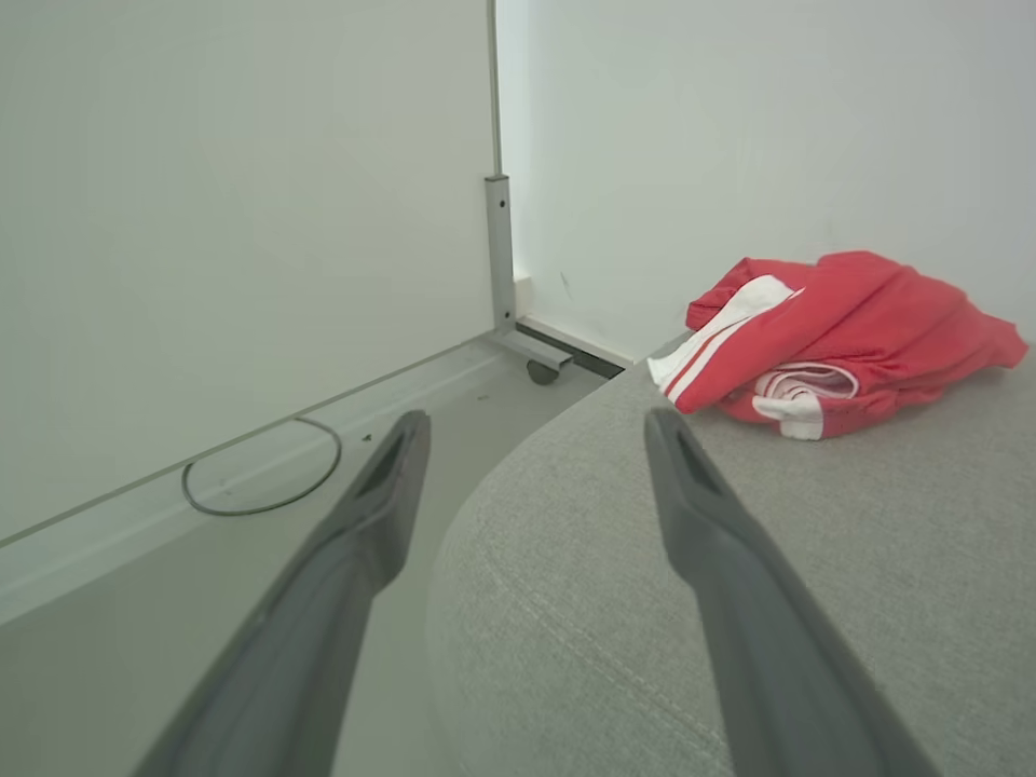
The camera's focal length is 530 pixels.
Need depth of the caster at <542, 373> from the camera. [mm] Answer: Estimated at 1056 mm.
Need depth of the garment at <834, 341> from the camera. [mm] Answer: Estimated at 324 mm.
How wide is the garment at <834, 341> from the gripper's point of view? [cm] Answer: Looks like 11.7 cm.
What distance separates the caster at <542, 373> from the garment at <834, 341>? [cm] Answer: Roughly 75.2 cm.
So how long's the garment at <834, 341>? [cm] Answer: 25.5 cm.
